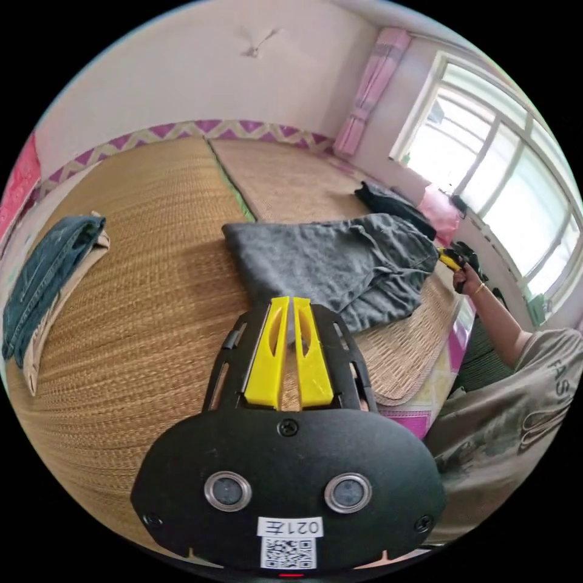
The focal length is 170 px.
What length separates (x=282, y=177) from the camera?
86.3cm

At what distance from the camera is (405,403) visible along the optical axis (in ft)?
1.113

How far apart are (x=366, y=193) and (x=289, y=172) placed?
51.4cm

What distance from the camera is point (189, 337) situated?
0.955ft

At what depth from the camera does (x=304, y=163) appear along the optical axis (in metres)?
1.226

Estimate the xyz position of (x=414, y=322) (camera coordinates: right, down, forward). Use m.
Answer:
(0.418, 0.088, 0.505)

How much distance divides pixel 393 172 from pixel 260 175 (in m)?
1.866

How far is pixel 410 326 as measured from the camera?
1.600 feet

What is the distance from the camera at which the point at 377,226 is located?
1.920 feet

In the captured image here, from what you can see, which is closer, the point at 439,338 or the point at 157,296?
the point at 157,296

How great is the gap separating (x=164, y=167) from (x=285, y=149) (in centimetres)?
131.1

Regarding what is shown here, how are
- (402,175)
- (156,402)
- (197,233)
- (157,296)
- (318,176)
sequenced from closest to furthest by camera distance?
(156,402), (157,296), (197,233), (318,176), (402,175)

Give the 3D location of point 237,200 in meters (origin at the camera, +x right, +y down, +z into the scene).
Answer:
(-0.218, -0.375, 0.585)

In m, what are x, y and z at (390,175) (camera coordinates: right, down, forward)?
(1.225, -1.550, 1.645)

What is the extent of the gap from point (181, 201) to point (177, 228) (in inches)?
7.04

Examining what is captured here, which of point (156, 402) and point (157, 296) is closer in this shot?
point (156, 402)

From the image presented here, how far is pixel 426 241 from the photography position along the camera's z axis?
0.627m

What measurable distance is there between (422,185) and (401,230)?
1658 millimetres

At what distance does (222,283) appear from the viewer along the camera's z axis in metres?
0.375

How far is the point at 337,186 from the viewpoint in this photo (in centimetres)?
104.5

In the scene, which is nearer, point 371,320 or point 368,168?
point 371,320

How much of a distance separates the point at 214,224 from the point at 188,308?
0.298 metres

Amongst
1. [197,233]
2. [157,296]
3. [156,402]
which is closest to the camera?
[156,402]
